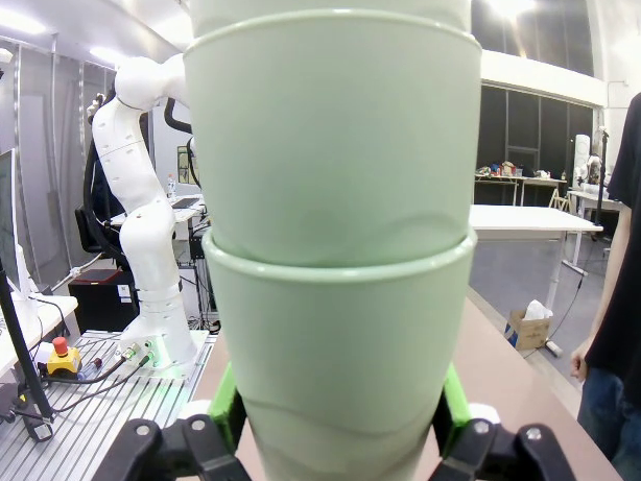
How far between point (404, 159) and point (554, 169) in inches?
303.38

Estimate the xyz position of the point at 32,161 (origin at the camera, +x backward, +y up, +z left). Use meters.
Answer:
(-2.727, 0.781, 2.698)

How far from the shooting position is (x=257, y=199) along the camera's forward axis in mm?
67

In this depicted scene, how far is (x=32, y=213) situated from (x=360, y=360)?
3814 millimetres

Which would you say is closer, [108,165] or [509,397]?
[509,397]

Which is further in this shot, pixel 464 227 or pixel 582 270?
pixel 582 270

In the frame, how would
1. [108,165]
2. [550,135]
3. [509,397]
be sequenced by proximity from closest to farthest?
[509,397] < [108,165] < [550,135]

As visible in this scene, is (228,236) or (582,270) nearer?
(228,236)

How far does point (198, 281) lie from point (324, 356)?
251.3 centimetres

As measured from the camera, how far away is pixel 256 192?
0.067m

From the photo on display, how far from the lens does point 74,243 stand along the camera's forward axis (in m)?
3.551

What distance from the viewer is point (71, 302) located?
95.1 centimetres

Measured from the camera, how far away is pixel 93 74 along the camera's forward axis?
3654 millimetres

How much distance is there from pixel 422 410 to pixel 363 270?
0.161 ft

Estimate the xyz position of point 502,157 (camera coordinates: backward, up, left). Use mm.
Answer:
(-6226, 1565, -3357)

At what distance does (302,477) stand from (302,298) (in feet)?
0.209

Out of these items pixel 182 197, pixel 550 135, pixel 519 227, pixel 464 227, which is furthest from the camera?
pixel 550 135

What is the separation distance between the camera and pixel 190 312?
251.4 cm

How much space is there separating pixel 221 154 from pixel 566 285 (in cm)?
420.3

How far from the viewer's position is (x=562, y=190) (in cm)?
620.1

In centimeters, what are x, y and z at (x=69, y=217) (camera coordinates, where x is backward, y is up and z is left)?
(-343.9, 27.9, 273.9)

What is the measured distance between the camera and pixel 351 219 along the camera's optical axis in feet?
0.213

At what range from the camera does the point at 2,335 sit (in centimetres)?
71.4
